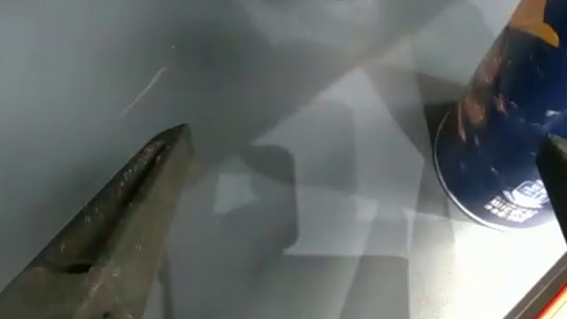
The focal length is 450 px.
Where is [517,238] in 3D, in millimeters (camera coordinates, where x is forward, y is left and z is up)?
(180, -101, -34)

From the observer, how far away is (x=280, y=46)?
0.734 ft

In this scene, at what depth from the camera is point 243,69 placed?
21.9 cm

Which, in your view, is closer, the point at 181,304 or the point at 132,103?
the point at 181,304

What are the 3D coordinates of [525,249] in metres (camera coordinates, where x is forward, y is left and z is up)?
(0.178, -0.104, -0.038)

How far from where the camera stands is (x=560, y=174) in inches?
4.24

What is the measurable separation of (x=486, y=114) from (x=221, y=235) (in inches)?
4.46

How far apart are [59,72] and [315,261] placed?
152 millimetres

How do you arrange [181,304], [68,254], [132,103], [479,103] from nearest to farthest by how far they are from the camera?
[68,254]
[479,103]
[181,304]
[132,103]

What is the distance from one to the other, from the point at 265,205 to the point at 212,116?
0.050m

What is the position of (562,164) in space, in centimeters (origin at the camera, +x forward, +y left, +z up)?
(10.7, -7.2, -0.1)

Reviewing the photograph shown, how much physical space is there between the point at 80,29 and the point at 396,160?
169 millimetres

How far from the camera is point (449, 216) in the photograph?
0.185m

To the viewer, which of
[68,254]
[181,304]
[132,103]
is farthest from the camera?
[132,103]

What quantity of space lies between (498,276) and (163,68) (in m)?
0.180

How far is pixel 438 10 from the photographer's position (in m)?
0.230

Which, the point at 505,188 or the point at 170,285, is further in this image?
the point at 170,285

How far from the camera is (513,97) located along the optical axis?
12.2cm

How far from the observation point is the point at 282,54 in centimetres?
22.1

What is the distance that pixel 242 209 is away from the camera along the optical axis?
0.191m

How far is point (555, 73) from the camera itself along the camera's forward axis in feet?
0.340

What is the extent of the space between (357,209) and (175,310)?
83 millimetres

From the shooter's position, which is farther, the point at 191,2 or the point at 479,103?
the point at 191,2
